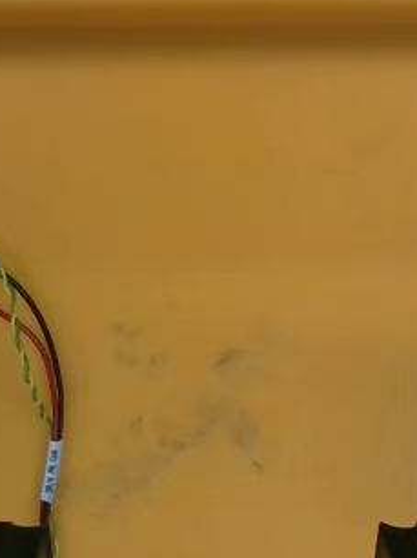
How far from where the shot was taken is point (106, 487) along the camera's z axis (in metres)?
0.263

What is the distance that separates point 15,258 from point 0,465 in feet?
0.249

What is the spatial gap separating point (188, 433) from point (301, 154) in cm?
10.4

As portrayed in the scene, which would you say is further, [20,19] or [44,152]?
[44,152]

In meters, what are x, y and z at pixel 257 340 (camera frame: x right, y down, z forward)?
(0.017, 0.020, 0.247)

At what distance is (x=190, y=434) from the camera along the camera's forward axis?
0.845ft

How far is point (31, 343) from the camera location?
243 millimetres

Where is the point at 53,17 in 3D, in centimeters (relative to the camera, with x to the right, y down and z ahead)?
(-3.8, -6.4, 17.1)

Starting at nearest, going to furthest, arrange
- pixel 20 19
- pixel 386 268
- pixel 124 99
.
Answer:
1. pixel 20 19
2. pixel 124 99
3. pixel 386 268

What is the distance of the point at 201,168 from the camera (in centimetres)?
22.6

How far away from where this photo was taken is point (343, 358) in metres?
0.250

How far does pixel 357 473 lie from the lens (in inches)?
10.46

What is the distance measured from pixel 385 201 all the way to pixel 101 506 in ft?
0.477

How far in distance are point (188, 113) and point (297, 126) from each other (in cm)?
3.5

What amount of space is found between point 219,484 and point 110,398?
51mm

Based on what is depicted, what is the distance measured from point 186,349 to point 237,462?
0.154 feet

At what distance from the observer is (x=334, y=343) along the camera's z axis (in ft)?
0.815

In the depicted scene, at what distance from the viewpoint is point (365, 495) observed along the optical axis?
26.9cm

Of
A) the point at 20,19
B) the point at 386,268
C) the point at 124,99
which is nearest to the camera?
the point at 20,19

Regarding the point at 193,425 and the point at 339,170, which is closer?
the point at 339,170

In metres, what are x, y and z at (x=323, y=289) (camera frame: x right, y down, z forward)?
(0.038, 0.003, 0.242)

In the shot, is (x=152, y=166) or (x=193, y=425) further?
(x=193, y=425)

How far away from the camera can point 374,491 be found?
269mm
